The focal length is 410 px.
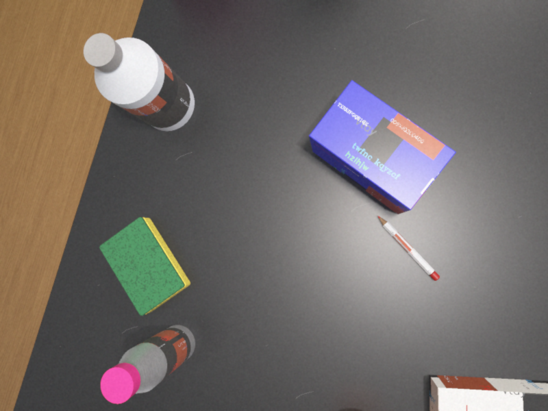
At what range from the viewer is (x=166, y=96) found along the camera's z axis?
426 mm

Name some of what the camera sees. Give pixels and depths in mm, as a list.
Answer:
- bottle (148, 364): 373 mm
- pencil (409, 249): 443 mm
- box (379, 148): 386 mm

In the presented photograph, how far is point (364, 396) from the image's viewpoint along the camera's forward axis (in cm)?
44.6

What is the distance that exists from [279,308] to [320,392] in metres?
0.102

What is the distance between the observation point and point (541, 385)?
1.332ft

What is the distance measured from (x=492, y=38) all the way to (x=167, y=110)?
370 millimetres

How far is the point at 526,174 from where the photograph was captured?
438 millimetres

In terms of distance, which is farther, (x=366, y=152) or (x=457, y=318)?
(x=457, y=318)

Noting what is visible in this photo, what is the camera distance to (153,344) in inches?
15.76

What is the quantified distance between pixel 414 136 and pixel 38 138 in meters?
1.424

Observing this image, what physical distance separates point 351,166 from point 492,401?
0.868 feet

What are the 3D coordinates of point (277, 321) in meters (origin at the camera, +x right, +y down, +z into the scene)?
(0.004, 0.133, 0.466)

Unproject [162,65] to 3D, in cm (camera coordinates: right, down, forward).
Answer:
(-11.2, -14.2, 41.0)

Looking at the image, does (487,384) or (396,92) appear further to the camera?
(396,92)

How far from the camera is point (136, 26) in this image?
1.702 feet

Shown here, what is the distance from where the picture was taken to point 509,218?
0.438 m

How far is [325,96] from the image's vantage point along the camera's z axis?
1.564 feet

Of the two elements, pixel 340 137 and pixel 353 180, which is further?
pixel 353 180
